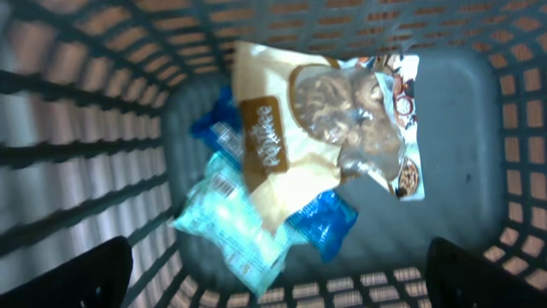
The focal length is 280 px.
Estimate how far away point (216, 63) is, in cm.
24.9
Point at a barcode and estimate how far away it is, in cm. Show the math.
Location: (223, 185)
Opposite edges: (212, 177), (232, 192)
Size in the image = √((232 - 212)² + (192 - 177)²) = 25 px
Real size ≈ 2.5 cm
Distance = focal length · real size / size in the image = 280 · 2.5 / 25 = 28.0 cm
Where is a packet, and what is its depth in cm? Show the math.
Location: (219, 217)
Opposite edges: (193, 186), (284, 263)
Size in the image = √((284 - 193)² + (263 - 186)²) = 119 px
Real size ≈ 12.2 cm
Distance = focal length · real size / size in the image = 280 · 12.2 / 119 = 28.7 cm
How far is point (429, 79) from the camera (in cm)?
30.1
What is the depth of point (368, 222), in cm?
30.9
